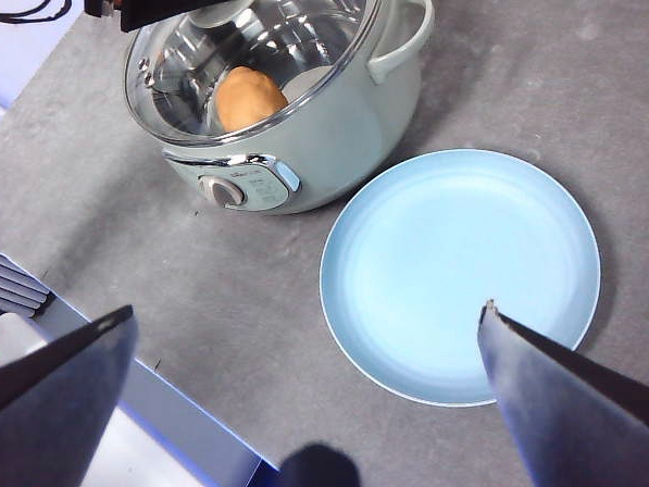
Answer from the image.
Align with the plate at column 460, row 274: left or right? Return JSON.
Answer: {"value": "right"}
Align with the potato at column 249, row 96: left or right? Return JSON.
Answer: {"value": "left"}
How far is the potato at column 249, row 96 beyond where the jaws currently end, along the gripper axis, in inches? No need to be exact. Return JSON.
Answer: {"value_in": 12}
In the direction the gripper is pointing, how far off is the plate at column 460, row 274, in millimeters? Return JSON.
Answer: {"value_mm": 226}
